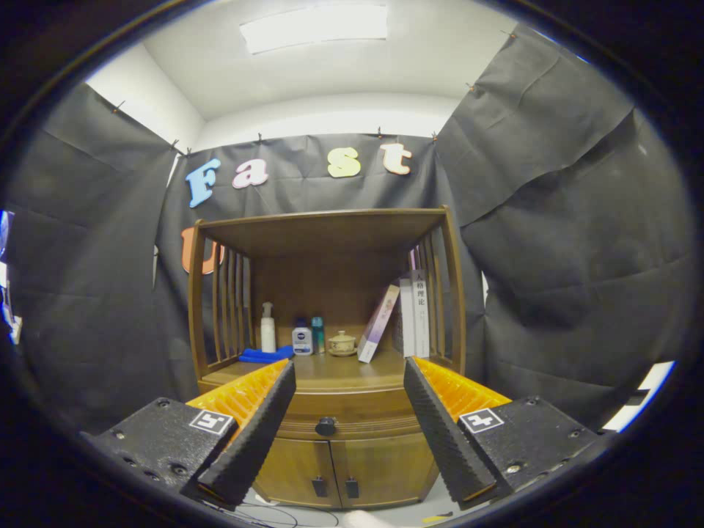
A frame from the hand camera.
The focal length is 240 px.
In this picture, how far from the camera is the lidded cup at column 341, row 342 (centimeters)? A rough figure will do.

66 cm

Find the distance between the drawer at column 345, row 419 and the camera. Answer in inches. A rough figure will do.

14 in

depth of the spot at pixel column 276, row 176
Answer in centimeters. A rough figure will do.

128 cm

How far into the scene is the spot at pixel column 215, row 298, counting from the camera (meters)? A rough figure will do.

0.50 m

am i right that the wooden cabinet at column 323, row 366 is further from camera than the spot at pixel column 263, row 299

no

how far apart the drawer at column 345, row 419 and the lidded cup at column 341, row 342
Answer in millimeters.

316 mm

